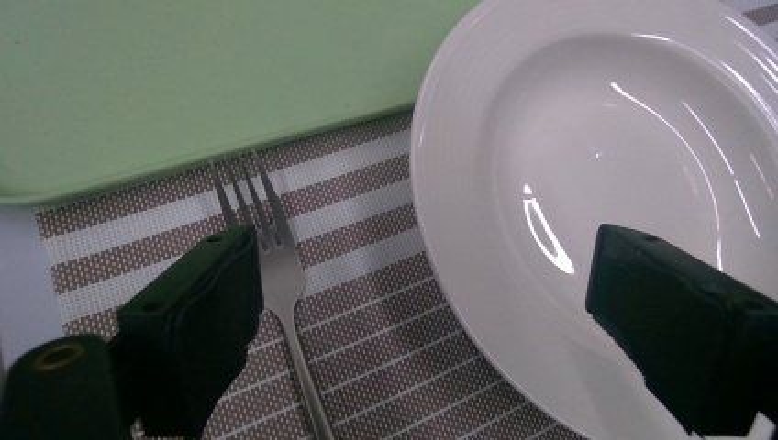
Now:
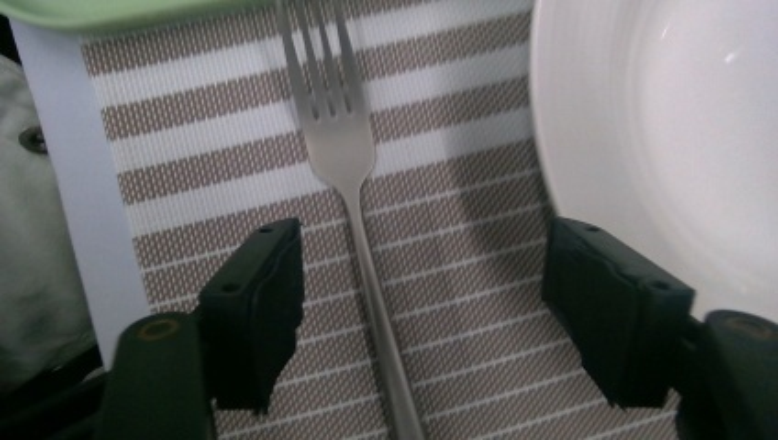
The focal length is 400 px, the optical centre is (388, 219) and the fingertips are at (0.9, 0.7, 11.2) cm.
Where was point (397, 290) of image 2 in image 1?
[335, 397]
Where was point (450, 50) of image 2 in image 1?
[359, 185]
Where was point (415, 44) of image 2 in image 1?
[330, 184]
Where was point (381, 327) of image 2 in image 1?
[324, 435]
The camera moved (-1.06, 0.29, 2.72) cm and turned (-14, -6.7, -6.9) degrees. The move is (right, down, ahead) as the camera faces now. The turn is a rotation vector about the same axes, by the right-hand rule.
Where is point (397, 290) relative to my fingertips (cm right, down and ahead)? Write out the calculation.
Same point in image 1: (335, 397)
Lens distortion: small
Corrected for the turn = (335, 397) rotated by (14, 6.7, 6.9) degrees = (371, 284)
Shift in x = 371 - 397 = -26 px
Pixels from centre = 371 - 388 = -17 px
Depth = (focal length * move right - pixels from centre * move ahead) / shift = (400 * (-1.06) - (-17) * 2.72) / (-26) = (-424 - (-46.24)) / (-26) = -377.76 / (-26) = 14.5 cm
Right of the camera = (x - centre x) * depth / focal length = (397 - 388) * 14.5 / 400 = 0.3 cm
Down from the camera = (y - centre y) * depth / focal length = (290 - 219) * 14.5 / 400 = 2.6 cm
From the fingertips = (right, down, depth) - fingertips = (0.3, 2.6, 14.5) - (0.9, 0.7, 11.2) = (-0.6, 1.9, 3.3) cm
Between the fingers? no
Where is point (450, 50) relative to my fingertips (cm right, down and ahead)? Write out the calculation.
Same point in image 1: (359, 185)
Lens distortion: small
Corrected for the turn = (359, 185) rotated by (14, 6.7, 6.9) degrees = (416, 82)
Shift in x = 416 - 450 = -34 px
Pixels from centre = 416 - 388 = 28 px
Depth = (focal length * move right - pixels from centre * move ahead) / shift = (400 * (-1.06) - 28 * 2.72) / (-34) = (-424 - 76.16) / (-34) = -500.16 / (-34) = 14.7 cm
Right of the camera = (x - centre x) * depth / focal length = (450 - 388) * 14.7 / 400 = 2.3 cm
Down from the camera = (y - centre y) * depth / focal length = (50 - 219) * 14.7 / 400 = -6.2 cm
From the fingertips = (right, down, depth) - fingertips = (2.3, -6.2, 14.7) - (0.9, 0.7, 11.2) = (1.4, -6.9, 3.5) cm
Between the fingers? no
